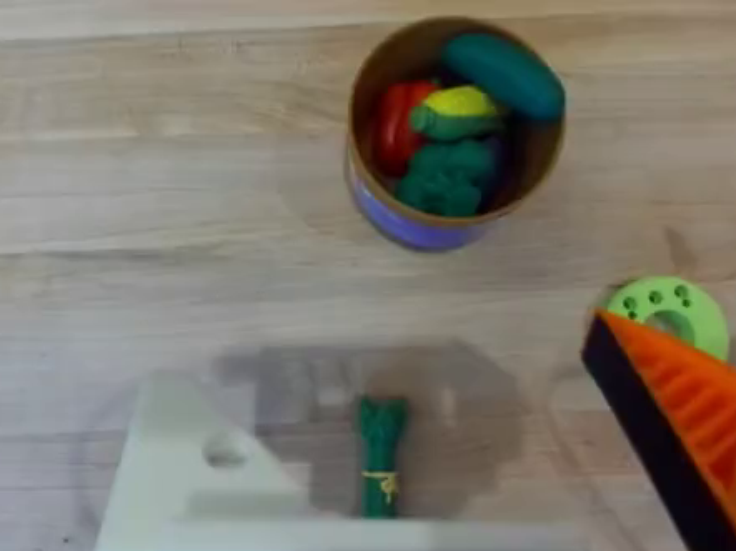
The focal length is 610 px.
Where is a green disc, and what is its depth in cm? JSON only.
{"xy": [661, 302], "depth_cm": 43.7}
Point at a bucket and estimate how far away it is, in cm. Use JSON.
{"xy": [405, 57], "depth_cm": 41.6}
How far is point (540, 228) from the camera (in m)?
0.468
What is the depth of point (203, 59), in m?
0.498
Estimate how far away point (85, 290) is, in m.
0.465
